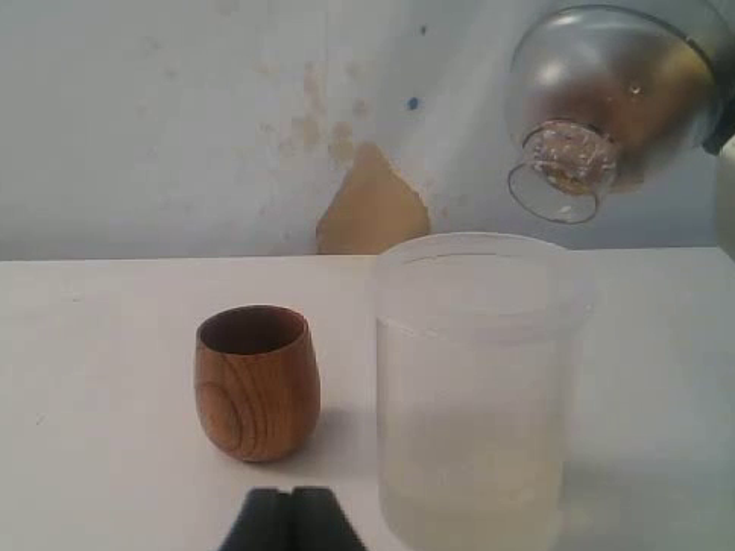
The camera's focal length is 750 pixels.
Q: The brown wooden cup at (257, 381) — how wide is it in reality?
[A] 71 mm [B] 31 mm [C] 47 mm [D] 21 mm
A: [A]
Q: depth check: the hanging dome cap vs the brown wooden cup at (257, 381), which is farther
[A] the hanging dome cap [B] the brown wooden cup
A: [B]
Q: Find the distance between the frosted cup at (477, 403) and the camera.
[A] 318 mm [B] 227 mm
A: [A]
